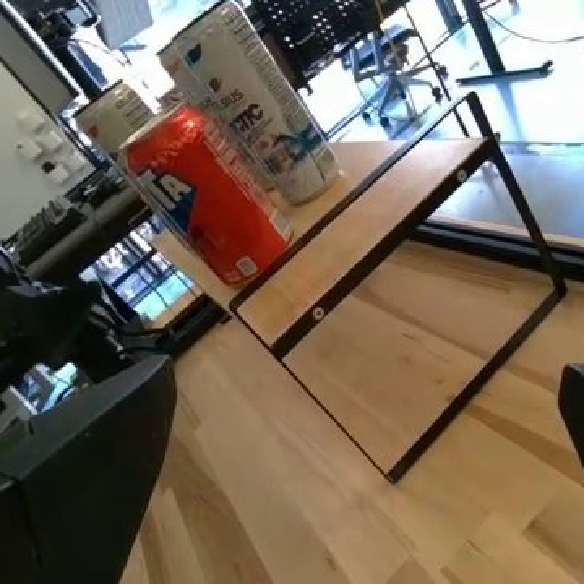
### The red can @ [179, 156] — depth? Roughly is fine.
33cm

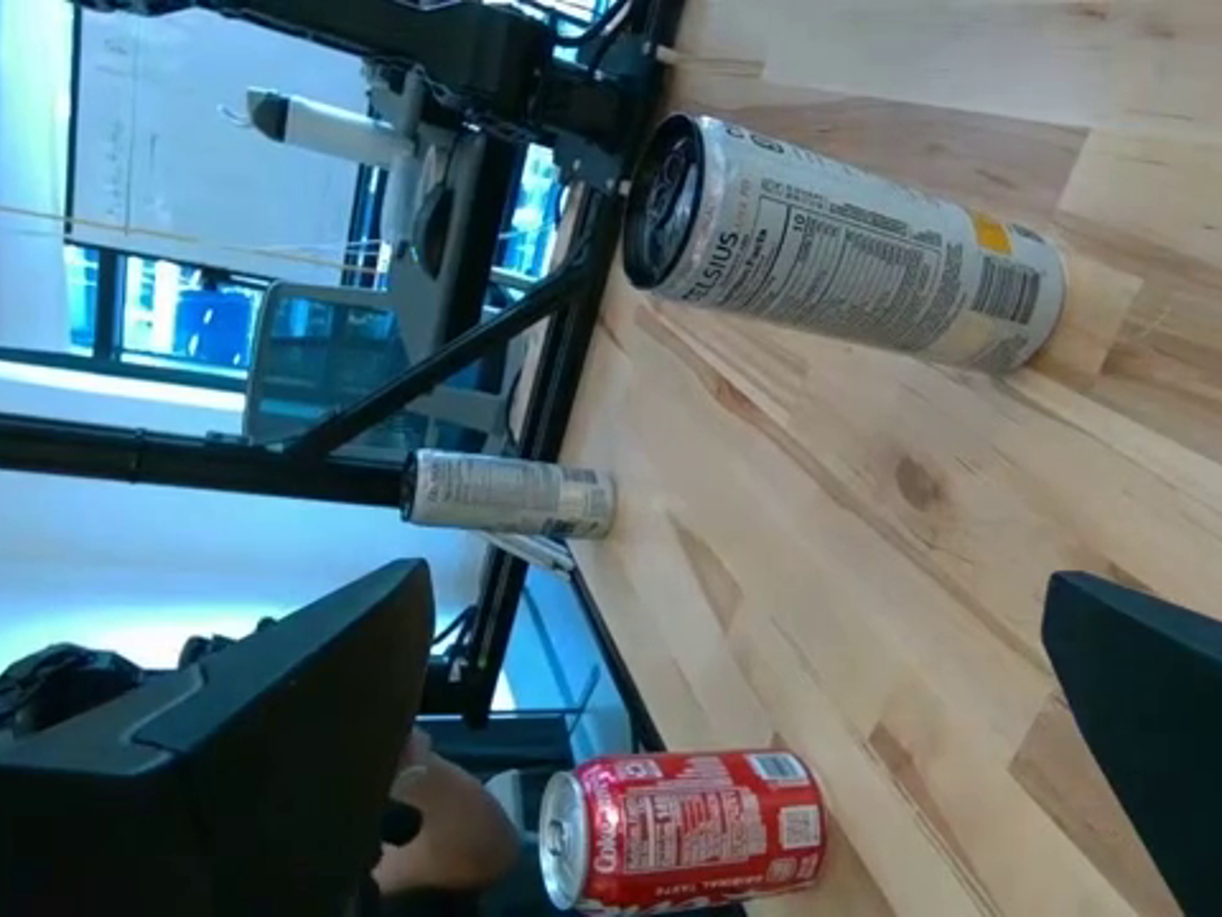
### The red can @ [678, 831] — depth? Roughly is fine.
35cm

